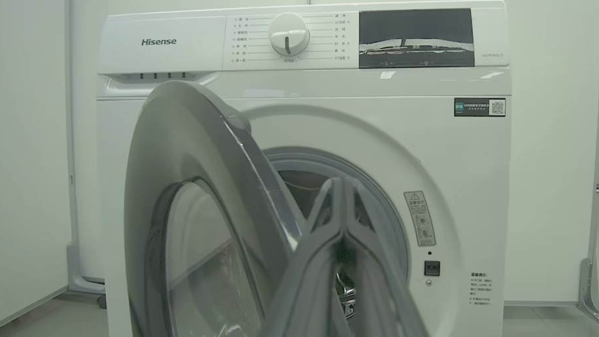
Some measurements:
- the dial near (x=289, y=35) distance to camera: 42 centimeters
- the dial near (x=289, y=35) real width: 5 centimeters
